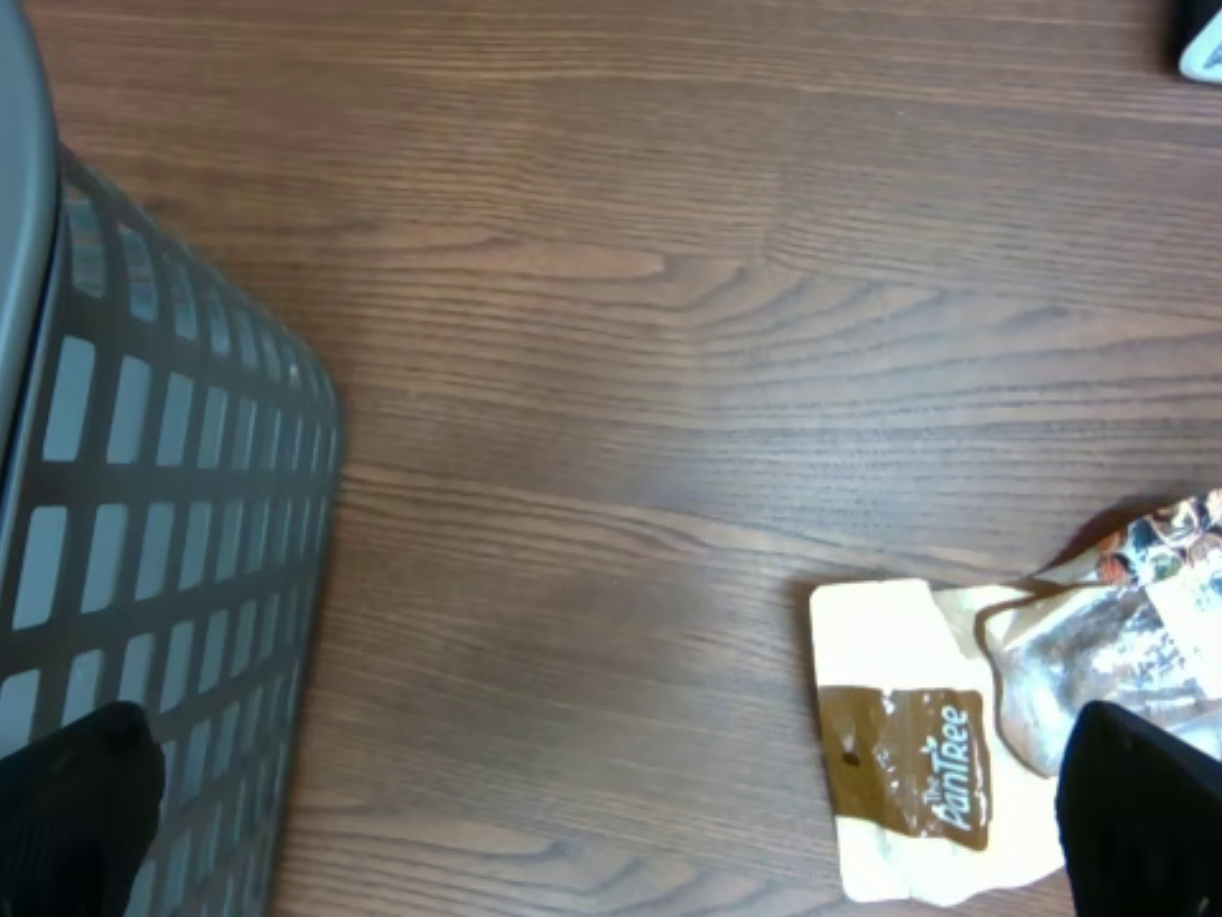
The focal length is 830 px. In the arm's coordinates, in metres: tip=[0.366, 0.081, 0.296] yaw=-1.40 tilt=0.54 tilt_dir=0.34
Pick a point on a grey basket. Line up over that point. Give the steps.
Grey basket: at (47, 431)
Spot straight below the gripper: (626, 580)
Error right in the image ≈ -0.111 m
Error up in the image ≈ 0.044 m
Image right, in the arm's axes = (cos(yaw), sin(yaw)) = (cos(-1.40), sin(-1.40)) = (0.170, -0.985)
Image up, in the arm's axes = (-sin(yaw), cos(yaw)) = (0.985, 0.170)
Move = error right × image right + error up × image up = -0.111 × (0.170, -0.985) + 0.044 × (0.985, 0.170) = (0.024, 0.117) m
New position = tip + move = (0.366, 0.081) + (0.024, 0.117) = (0.390, 0.198) m
Distance to move = √(0.024² + 0.117²) = 0.119 m
Already lined up (within 0.02 m)? 0.119 ≥ 0.02, so no
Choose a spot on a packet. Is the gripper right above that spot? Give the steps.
Packet: at (1167, 625)
Spot straight below the gripper: (626, 580)
Error right in the image ≈ 0.221 m
Error up in the image ≈ -0.013 m
Image right, in the arm's axes = (cos(yaw), sin(yaw)) = (cos(-1.40), sin(-1.40)) = (0.170, -0.985)
Image up, in the arm's axes = (-sin(yaw), cos(yaw)) = (0.985, 0.170)
Move = error right × image right + error up × image up = 0.221 × (0.170, -0.985) + (-0.013) × (0.985, 0.170) = (0.025, -0.220) m
New position = tip + move = (0.366, 0.081) + (0.025, -0.220) = (0.391, -0.139) m
Distance to move = √(0.025² + (-0.220)²) = 0.221 m
Lined up (within 0.02 m)? 0.221 ≥ 0.02, so no
